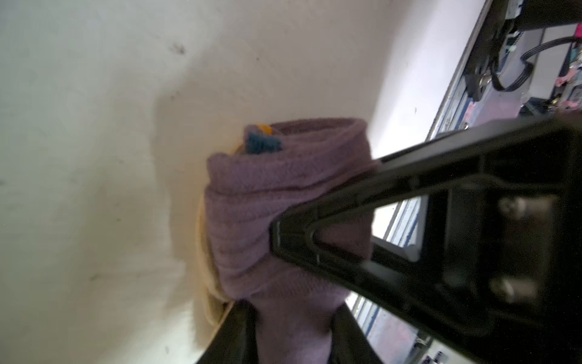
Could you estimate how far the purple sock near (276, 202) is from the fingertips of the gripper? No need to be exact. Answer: 51 mm
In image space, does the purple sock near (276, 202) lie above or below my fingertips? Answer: above
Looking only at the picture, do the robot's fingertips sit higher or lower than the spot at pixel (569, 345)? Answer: higher
